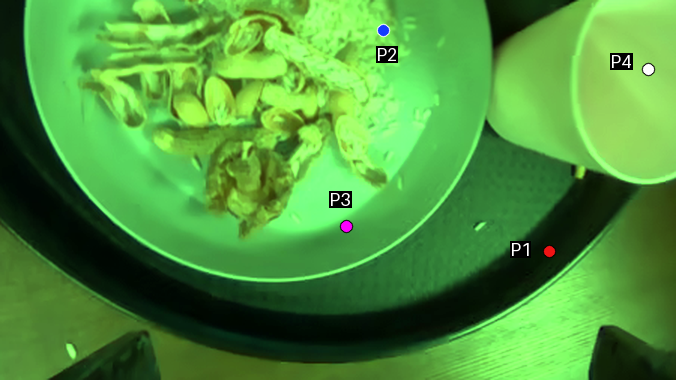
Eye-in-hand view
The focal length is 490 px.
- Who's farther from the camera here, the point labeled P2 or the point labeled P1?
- the point labeled P1
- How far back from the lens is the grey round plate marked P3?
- ~9.1 inches
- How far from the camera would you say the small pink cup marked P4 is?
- ~8.0 inches
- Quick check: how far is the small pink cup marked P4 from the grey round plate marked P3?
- ~6.0 inches
